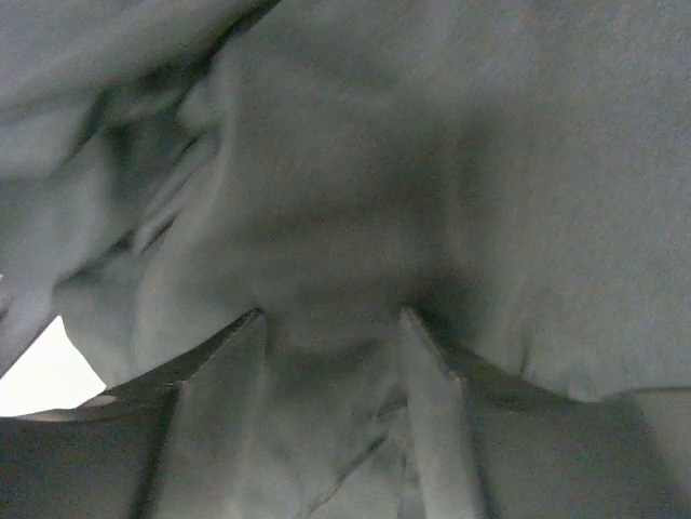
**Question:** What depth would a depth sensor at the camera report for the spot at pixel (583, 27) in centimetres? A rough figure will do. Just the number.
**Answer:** 13

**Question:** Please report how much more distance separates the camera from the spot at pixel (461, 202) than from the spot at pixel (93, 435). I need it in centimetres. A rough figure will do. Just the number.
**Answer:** 10

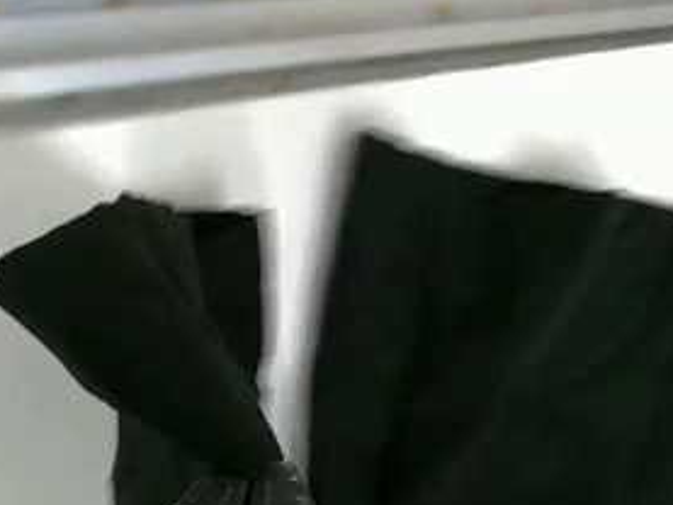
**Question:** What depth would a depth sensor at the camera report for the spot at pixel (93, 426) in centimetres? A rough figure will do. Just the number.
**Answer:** 32

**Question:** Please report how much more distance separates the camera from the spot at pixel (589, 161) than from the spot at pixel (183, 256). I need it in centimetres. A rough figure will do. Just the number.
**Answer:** 23

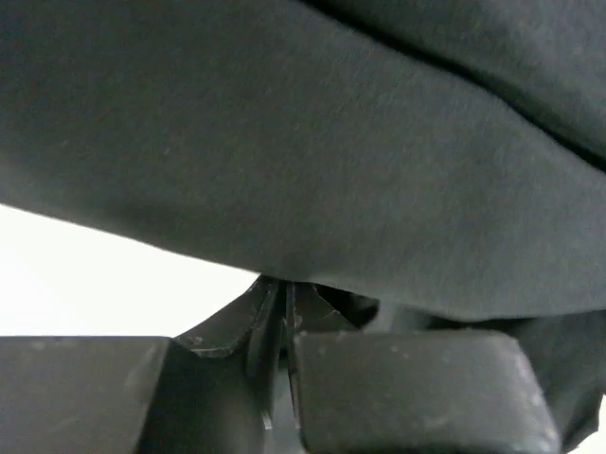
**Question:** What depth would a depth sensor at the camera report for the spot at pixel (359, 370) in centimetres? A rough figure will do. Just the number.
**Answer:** 3

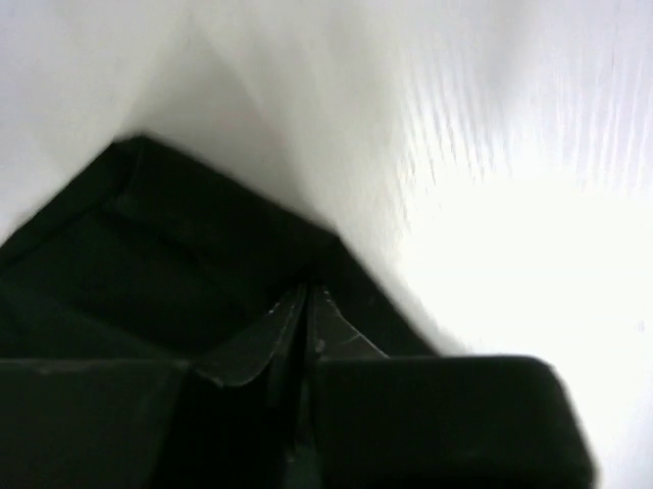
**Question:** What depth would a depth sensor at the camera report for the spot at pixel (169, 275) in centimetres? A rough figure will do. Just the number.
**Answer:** 15

